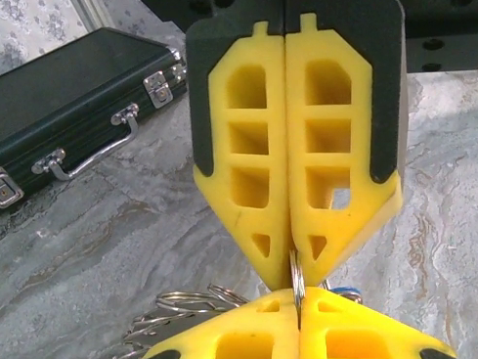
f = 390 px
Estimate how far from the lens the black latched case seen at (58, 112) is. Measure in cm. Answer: 40.3 cm
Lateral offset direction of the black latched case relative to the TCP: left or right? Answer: Left
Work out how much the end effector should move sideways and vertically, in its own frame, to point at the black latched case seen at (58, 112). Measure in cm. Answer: Left 25.3 cm and down 5.0 cm
